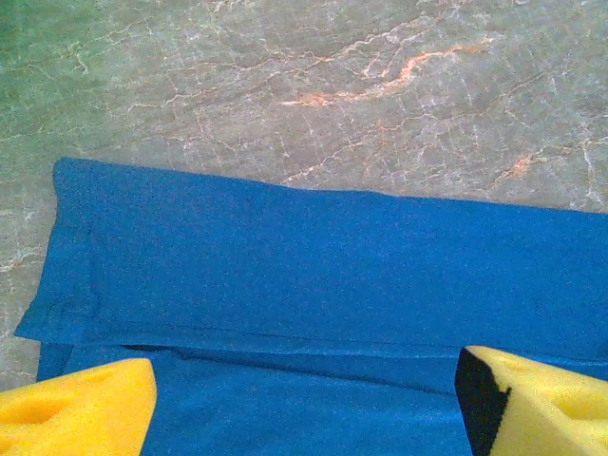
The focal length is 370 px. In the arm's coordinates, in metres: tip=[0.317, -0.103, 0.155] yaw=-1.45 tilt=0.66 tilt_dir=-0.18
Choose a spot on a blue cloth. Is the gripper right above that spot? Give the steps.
Blue cloth: at (302, 320)
Where the gripper would land: (256, 324)
Gap right in the picture ≈ 0.028 m
Gap up in the picture ≈ 0.002 m
Picture right, in the arm's axes = (cos(yaw), sin(yaw)) = (cos(-1.45), sin(-1.45)) = (0.121, -0.993)
Picture up, in the arm's axes = (-sin(yaw), cos(yaw)) = (0.993, 0.121)
Move = gap right × picture right + gap up × picture up = 0.028 × (0.121, -0.993) + 0.002 × (0.993, 0.121) = (0.005, -0.028) m
New position = tip + move = (0.317, -0.103) + (0.005, -0.028) = (0.322, -0.131) m
Length of the move = √(0.005² + (-0.028)²) = 0.028 m
Lined up (within 0.02 m)? 0.028 ≥ 0.02, so no
